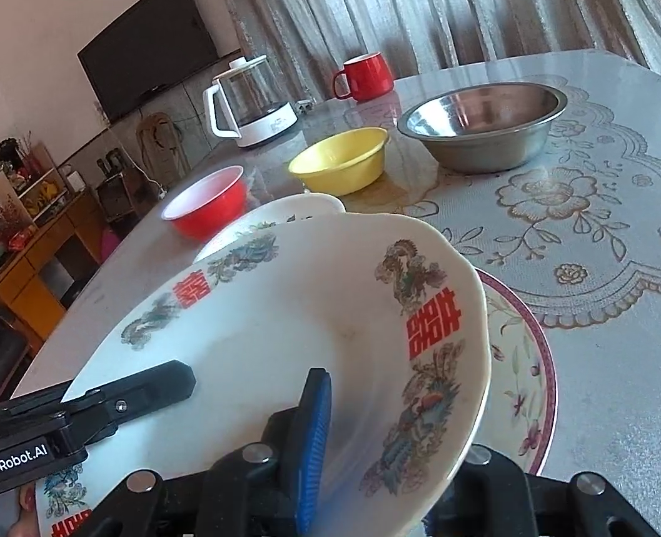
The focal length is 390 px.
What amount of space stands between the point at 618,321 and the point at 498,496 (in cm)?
16.5

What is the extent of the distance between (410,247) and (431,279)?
0.022 meters

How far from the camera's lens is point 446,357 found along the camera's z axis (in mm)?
101

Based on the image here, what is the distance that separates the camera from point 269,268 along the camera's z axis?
197 millimetres

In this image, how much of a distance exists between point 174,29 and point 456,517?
8.107 feet

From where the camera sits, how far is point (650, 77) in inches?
16.19

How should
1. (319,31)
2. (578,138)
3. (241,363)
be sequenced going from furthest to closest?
(319,31)
(578,138)
(241,363)

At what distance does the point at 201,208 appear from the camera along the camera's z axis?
1.335 ft

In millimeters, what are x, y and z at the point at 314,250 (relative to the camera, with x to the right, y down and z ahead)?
(-7, -8, 184)

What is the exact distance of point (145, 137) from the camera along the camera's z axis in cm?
230.4

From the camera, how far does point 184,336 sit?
0.652 ft

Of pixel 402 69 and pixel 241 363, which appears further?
pixel 402 69

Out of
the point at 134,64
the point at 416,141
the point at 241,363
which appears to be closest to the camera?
the point at 241,363

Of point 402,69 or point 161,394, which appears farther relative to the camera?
point 402,69

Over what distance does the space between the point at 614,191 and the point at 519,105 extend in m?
0.150

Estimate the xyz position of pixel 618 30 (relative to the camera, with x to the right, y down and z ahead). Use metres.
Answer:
(1.186, -1.038, 1.055)

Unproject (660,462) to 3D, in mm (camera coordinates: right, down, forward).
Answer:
(140, 84, 104)

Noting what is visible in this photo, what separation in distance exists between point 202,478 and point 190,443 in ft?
0.306

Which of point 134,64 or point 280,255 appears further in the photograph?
point 134,64

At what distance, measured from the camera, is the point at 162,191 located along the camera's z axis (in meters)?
2.413

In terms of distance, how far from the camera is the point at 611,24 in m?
1.065

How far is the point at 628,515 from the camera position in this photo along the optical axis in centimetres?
4.7

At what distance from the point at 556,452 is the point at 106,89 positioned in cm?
291.8
